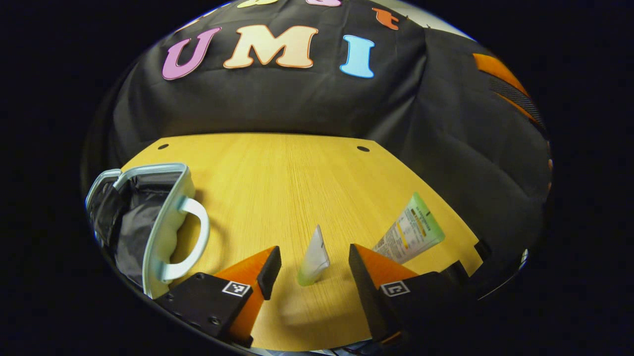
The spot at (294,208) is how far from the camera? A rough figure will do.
28 cm.
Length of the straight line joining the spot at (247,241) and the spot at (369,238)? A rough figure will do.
20 cm.
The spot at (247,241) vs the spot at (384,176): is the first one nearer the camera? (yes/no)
Yes.
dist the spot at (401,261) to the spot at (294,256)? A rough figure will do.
14 cm.
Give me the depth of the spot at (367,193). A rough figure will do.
36 cm.
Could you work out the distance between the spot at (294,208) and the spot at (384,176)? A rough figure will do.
30 cm.
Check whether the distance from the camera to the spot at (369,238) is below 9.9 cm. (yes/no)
No.
